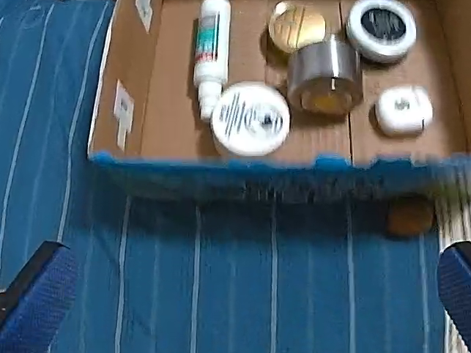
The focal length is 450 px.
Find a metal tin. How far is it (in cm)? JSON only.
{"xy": [322, 75], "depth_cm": 38.2}
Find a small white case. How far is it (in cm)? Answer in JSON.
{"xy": [404, 112], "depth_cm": 40.7}
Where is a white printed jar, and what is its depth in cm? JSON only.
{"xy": [250, 119], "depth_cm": 38.9}
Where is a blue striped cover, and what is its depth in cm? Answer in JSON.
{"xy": [223, 321], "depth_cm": 35.5}
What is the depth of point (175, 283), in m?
0.370
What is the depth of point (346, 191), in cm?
35.7
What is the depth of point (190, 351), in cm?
34.2
